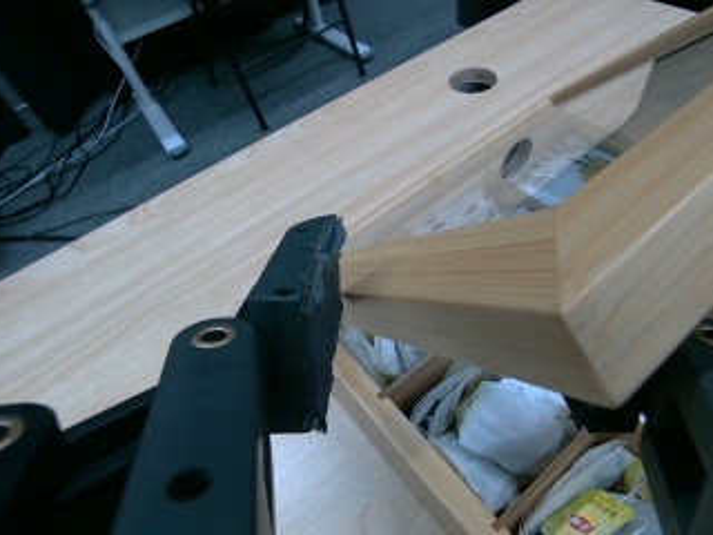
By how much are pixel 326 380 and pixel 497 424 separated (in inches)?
5.37

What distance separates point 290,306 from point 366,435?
8.42 inches

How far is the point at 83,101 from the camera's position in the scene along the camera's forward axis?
74.68 inches

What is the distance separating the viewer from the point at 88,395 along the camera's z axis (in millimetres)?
330

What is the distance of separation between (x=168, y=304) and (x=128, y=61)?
63.76 inches

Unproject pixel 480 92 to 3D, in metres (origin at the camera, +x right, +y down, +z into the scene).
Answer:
(0.124, -0.175, 0.473)

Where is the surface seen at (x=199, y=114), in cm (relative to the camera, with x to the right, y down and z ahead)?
(-55.9, -54.8, 178.0)

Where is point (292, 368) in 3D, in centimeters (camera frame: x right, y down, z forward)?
(-1.1, 1.7, 8.4)

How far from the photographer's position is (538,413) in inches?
7.82

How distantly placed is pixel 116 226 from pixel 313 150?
0.602ft

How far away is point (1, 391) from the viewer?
0.35 metres

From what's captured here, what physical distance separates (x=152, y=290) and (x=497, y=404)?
0.28 metres

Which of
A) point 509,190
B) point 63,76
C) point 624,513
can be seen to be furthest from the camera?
point 63,76

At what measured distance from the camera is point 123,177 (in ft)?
5.30

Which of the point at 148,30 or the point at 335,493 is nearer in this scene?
the point at 335,493

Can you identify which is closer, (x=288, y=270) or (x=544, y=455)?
(x=288, y=270)

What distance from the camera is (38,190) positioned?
1650mm

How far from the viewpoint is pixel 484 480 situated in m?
0.21

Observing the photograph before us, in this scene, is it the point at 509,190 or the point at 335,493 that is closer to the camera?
the point at 335,493

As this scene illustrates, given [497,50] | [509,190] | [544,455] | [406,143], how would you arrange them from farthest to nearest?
[497,50] > [406,143] > [509,190] > [544,455]

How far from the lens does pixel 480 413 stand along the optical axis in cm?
20.6

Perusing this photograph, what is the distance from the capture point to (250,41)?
206.1 cm

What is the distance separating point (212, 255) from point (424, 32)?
5.886 ft
